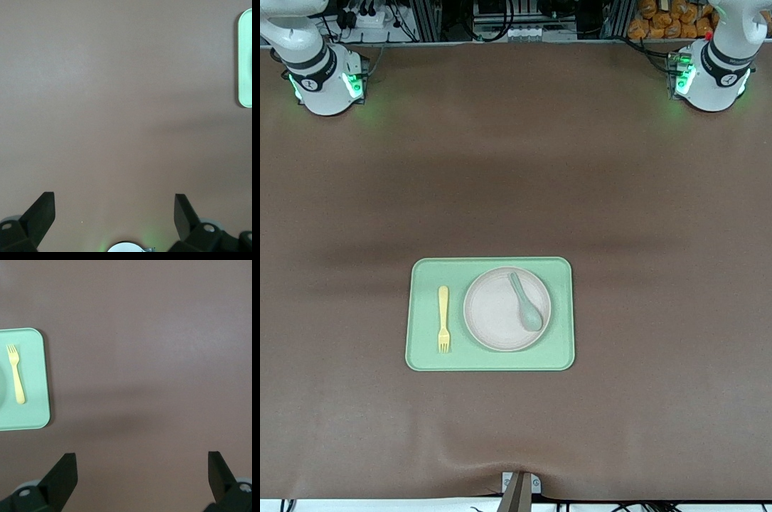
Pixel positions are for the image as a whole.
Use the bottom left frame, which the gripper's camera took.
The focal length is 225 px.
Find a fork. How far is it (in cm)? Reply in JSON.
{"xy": [16, 379], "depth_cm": 58.8}
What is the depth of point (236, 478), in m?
0.602
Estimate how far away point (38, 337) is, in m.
0.582
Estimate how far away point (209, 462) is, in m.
0.143
